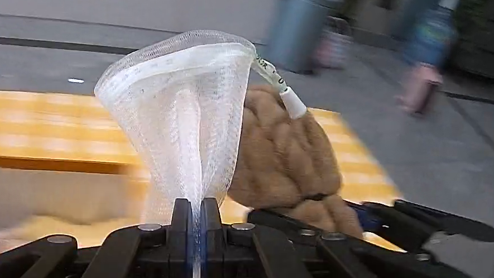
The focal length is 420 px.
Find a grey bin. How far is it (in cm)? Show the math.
Pixel: (305, 9)
Edge pixels: (277, 16), (320, 35)
Size in the image = √((320 - 277)² + (35 - 16)²) = 47 px
True size ≈ 21.4 cm
Distance from the camera = focal length · true size / size in the image = 420 · 21.4 / 47 = 191.2 cm
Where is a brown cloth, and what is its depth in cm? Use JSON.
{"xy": [286, 166], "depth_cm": 24.2}
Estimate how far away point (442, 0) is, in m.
2.422
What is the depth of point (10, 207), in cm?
39.1
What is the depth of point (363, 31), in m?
2.484
